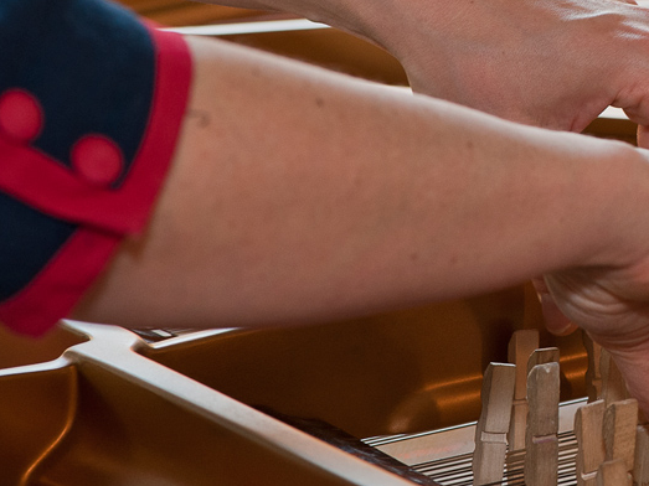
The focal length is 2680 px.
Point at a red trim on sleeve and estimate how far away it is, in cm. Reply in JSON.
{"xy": [138, 185], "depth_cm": 88.5}
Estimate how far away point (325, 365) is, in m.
1.20
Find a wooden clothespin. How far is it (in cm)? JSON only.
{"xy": [542, 441], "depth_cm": 111.8}
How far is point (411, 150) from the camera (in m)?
0.93
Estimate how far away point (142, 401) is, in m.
1.09
